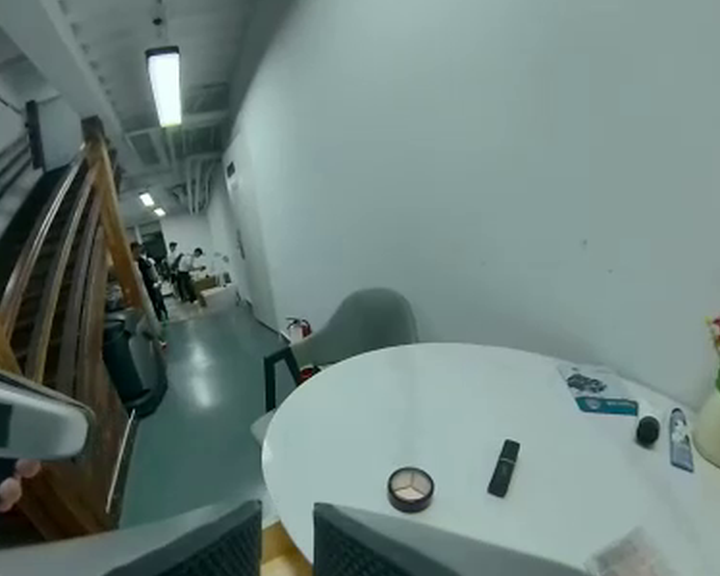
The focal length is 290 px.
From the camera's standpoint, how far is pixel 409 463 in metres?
0.314

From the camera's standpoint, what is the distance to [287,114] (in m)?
1.618

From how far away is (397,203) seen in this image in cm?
99.5

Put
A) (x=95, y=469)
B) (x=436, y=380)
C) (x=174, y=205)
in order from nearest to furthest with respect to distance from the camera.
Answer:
(x=436, y=380)
(x=95, y=469)
(x=174, y=205)

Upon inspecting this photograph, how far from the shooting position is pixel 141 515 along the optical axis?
0.783 metres

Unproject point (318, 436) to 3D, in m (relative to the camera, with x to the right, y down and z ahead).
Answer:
(-0.052, 0.203, 0.365)

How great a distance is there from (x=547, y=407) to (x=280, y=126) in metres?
1.944

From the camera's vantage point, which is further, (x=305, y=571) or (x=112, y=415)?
(x=112, y=415)

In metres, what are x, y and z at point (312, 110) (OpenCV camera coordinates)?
(-0.190, -0.863, 1.361)

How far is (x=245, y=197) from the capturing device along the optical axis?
2.768 m

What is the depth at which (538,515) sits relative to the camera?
0.229 m

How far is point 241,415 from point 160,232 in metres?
3.725

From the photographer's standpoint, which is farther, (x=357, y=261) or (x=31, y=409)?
(x=357, y=261)

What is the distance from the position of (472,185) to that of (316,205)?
935 mm

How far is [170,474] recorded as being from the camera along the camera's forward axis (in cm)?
105.2

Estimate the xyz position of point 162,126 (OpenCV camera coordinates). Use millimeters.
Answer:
(-1722, -1640, 2293)

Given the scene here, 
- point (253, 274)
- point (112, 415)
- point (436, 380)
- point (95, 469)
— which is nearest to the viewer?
point (436, 380)

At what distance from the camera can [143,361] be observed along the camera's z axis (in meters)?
1.627

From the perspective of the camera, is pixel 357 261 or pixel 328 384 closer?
pixel 328 384

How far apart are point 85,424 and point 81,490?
0.941m

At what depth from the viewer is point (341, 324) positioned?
103.0 cm

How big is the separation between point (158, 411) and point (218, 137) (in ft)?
11.083

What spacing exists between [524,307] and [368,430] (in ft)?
1.576
